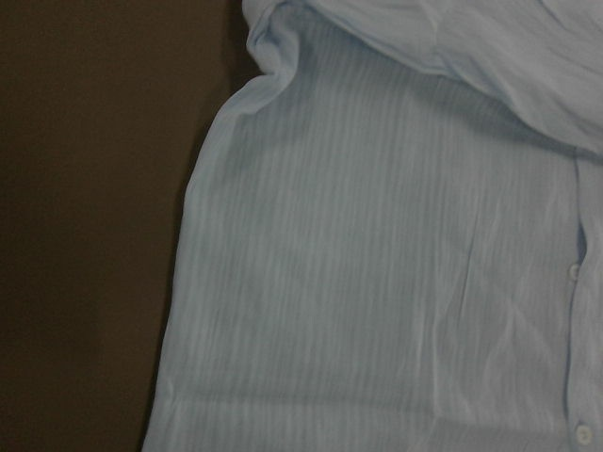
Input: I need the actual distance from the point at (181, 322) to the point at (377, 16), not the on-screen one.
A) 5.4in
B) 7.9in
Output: B
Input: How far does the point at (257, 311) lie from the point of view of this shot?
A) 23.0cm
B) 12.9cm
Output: A
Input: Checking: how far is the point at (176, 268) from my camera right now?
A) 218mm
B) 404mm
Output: A
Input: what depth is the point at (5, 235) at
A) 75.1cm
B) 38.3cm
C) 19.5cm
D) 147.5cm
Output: C
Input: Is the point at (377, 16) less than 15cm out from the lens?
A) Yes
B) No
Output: B
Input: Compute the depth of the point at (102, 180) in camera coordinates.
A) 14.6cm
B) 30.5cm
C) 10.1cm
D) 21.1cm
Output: D
